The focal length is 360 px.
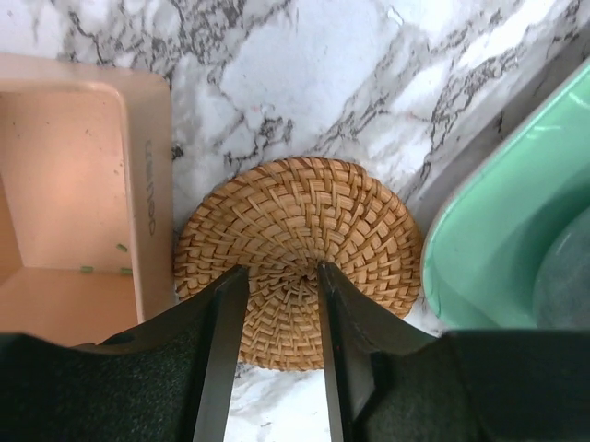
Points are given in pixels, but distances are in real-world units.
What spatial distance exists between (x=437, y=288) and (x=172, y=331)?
0.116 meters

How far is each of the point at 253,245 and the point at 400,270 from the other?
63 mm

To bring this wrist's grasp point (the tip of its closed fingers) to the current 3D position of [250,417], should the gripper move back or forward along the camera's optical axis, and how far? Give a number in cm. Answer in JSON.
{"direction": "forward", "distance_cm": 5.3}

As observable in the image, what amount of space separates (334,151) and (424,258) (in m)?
0.054

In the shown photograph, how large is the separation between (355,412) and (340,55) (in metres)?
0.109

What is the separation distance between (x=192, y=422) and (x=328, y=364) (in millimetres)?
41

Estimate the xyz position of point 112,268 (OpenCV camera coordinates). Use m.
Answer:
(-0.078, 0.018, 0.151)

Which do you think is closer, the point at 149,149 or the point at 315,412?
the point at 149,149

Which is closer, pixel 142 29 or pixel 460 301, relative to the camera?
pixel 142 29

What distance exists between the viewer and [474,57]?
0.412 feet

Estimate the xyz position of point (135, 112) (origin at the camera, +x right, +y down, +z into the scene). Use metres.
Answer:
(-0.043, -0.030, 0.094)

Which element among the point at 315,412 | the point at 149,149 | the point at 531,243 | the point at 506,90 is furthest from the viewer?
the point at 315,412

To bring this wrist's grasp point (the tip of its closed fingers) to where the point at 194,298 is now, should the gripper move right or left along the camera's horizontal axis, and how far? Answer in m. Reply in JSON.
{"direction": "left", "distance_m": 0.022}

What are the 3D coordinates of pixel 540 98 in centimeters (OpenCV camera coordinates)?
(9.0, -4.7, 13.3)

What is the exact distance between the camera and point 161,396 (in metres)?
0.057

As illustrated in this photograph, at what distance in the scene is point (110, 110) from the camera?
124 millimetres

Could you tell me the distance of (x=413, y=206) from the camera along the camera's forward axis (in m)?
0.150

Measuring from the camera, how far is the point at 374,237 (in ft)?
0.484

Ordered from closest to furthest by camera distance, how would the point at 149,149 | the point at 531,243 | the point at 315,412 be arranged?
the point at 149,149 → the point at 531,243 → the point at 315,412

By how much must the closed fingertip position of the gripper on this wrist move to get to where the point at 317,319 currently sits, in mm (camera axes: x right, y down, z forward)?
(16, 23, 10)

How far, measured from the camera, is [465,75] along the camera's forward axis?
0.420ft

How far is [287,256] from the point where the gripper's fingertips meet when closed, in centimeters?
0.6

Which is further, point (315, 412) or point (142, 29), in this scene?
point (315, 412)

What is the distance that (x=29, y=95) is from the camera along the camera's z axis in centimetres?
12.0

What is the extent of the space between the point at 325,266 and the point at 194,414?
0.074m

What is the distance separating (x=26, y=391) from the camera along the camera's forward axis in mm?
33

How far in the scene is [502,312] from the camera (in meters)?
0.174
